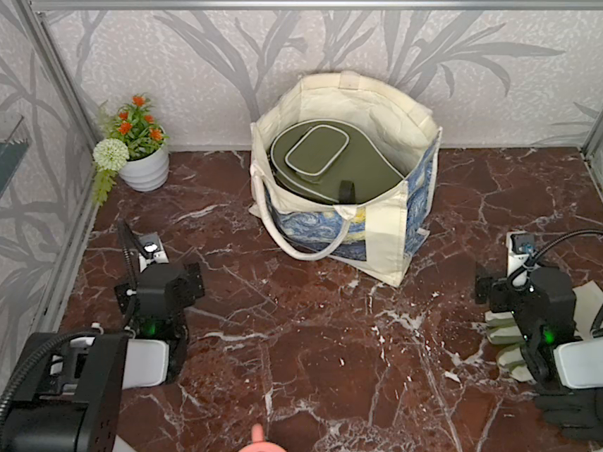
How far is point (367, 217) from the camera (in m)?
0.90
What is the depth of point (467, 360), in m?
0.91
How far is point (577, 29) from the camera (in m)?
1.04
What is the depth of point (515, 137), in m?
1.27
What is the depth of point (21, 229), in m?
0.98
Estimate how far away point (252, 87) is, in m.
1.14
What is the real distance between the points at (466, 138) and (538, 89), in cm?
19.5
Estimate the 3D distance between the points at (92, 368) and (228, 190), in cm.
68.7
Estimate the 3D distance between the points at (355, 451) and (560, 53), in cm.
87.3
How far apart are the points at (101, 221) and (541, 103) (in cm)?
100.9
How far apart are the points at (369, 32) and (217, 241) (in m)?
0.53
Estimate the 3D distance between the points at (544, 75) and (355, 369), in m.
0.74
